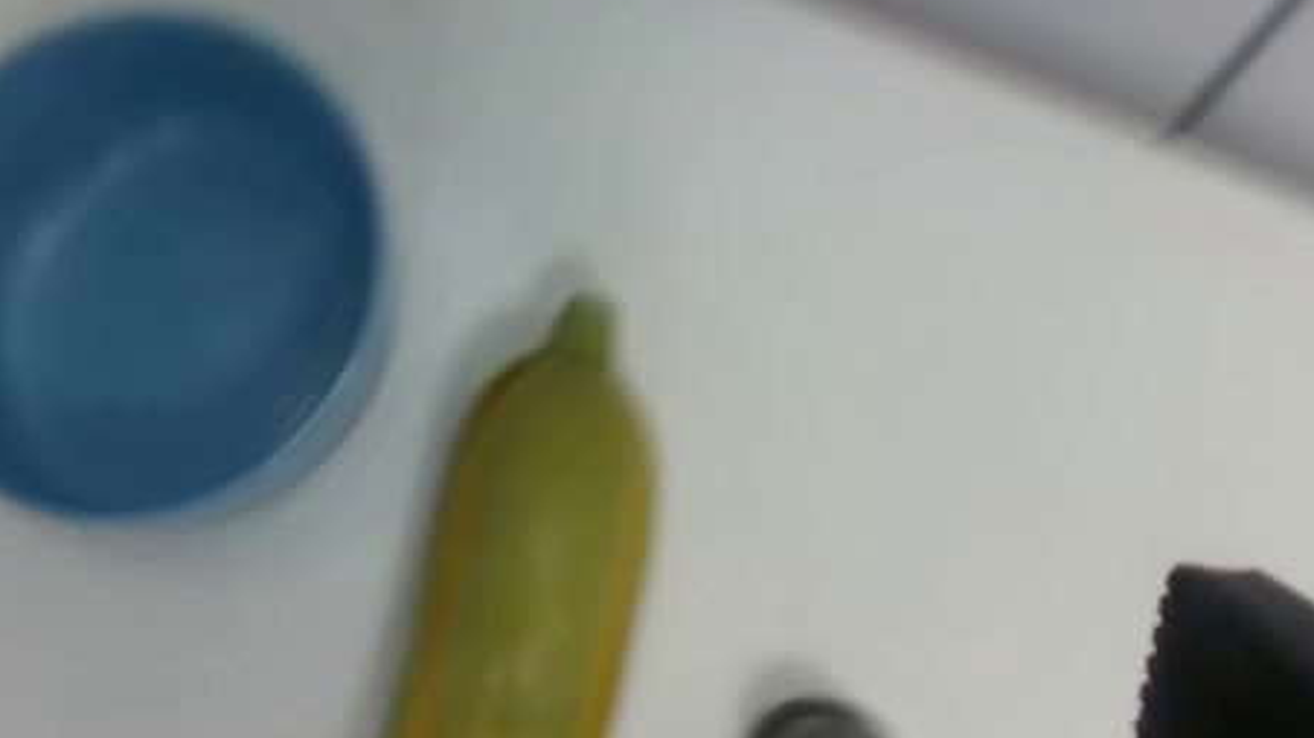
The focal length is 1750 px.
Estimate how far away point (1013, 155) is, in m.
0.42
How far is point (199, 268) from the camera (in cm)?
44.5
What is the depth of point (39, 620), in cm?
42.7
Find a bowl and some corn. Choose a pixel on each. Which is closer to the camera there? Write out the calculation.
Bowl: at (132, 262), depth: about 44.8 cm
Corn: at (533, 634), depth: about 38.2 cm
Depths: 38.2 < 44.8
Closer: corn
